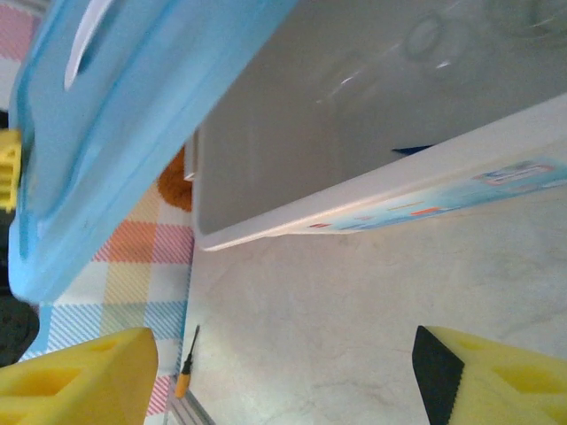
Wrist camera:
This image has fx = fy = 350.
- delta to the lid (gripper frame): 83 millimetres left, 56 millimetres up, 120 millimetres forward
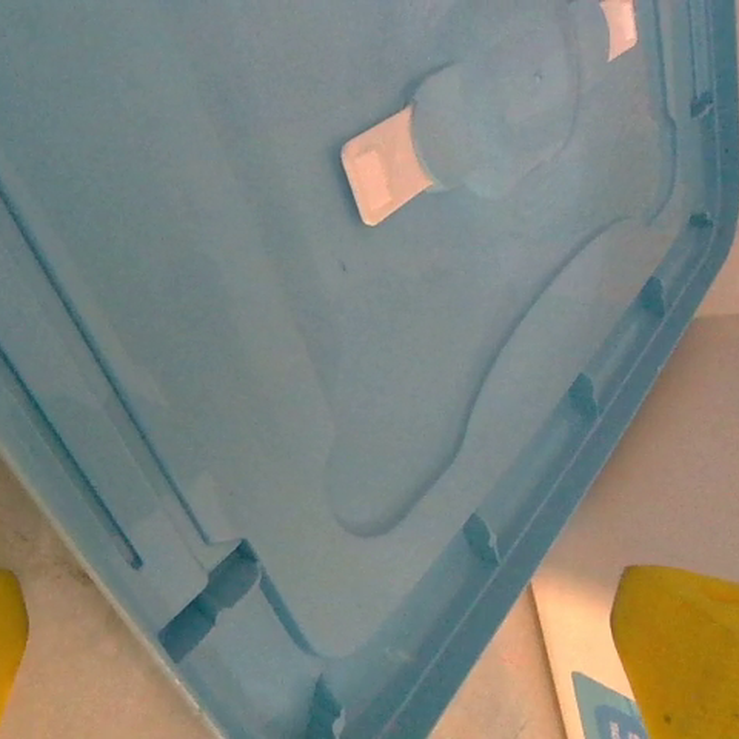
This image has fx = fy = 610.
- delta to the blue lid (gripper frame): 1 millimetre left, 3 millimetres up, 45 millimetres forward
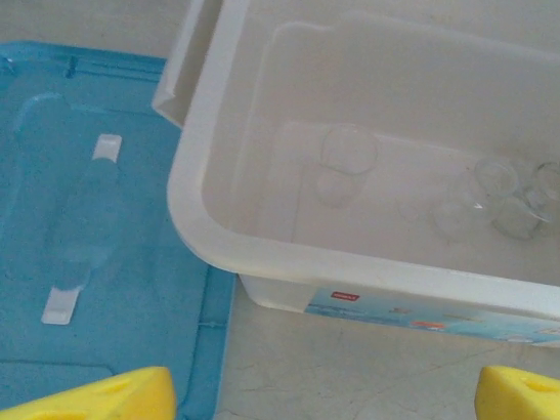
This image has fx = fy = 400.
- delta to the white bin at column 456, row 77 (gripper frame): 110 millimetres right, 46 millimetres up, 283 millimetres forward
